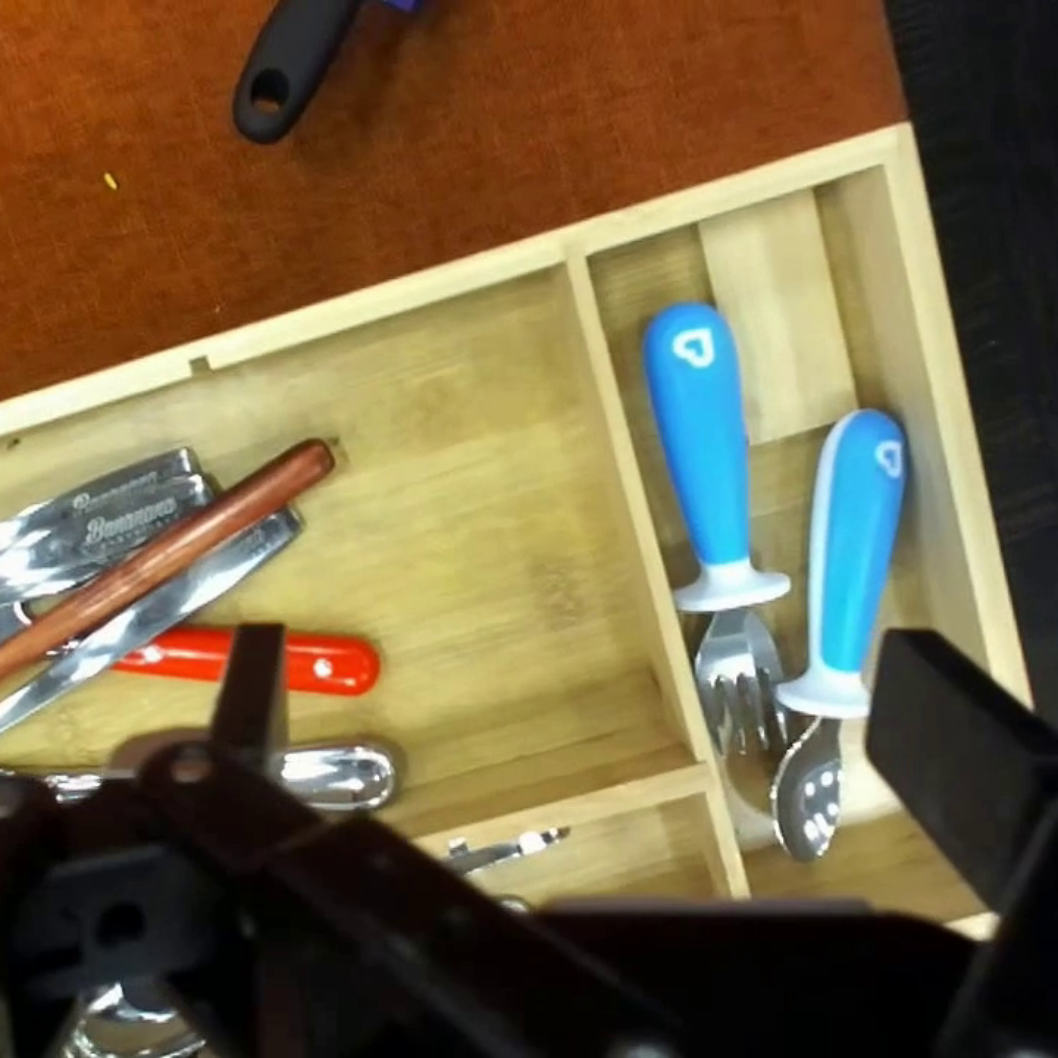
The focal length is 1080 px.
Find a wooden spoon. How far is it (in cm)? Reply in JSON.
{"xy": [106, 589], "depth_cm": 32.0}
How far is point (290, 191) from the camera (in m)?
0.427
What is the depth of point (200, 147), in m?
0.425
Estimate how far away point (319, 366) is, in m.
0.320
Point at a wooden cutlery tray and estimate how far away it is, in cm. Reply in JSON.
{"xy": [385, 303], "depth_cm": 28.1}
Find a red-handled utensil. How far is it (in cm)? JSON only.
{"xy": [326, 666], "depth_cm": 33.3}
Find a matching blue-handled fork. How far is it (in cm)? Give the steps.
Location: (701, 428)
Edge pixels: (667, 309), (774, 778)
Size in the image = sqrt((774 - 667)^2 + (778 - 309)^2) = 481 px
Real size: about 14.3 cm
Depth = focal length * real size / size in the image = 1080 * 14.3 / 481 = 32.1 cm
